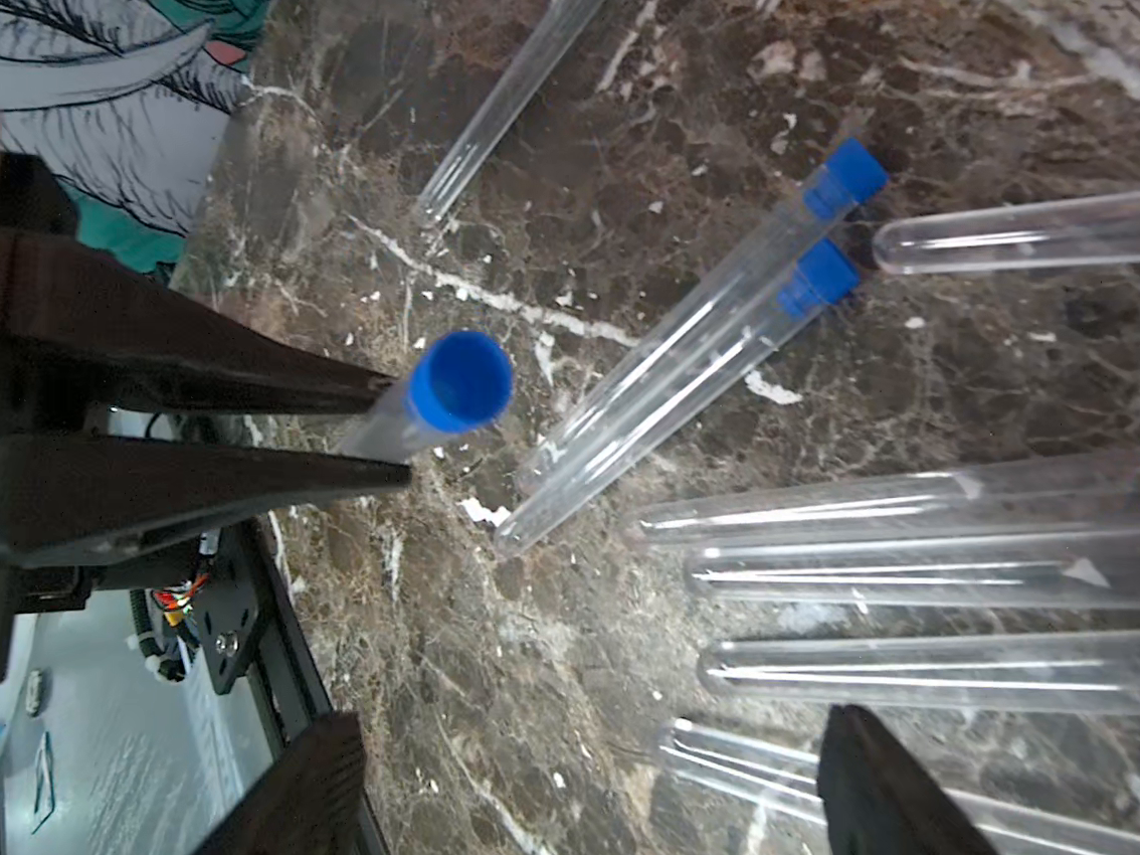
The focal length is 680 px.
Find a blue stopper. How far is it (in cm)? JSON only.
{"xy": [464, 379], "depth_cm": 11.3}
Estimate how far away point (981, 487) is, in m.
0.17
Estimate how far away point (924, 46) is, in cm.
19.2
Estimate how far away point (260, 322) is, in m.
0.47
